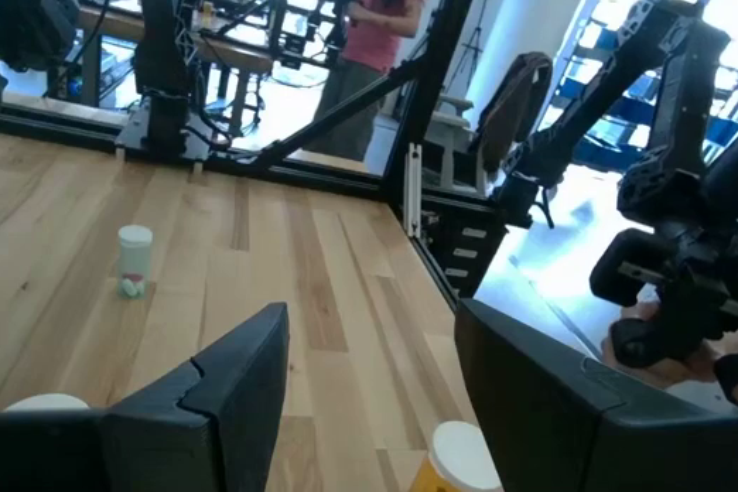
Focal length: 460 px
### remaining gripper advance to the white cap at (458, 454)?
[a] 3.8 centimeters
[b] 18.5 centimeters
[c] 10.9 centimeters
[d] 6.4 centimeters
c

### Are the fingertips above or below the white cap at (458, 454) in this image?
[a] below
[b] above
b

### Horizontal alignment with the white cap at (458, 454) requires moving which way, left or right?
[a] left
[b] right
b

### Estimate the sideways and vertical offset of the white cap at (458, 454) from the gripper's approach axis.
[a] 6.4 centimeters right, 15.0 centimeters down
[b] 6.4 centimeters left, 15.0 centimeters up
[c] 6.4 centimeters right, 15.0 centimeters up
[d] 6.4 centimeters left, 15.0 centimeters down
a

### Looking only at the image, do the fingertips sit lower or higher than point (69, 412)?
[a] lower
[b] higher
b

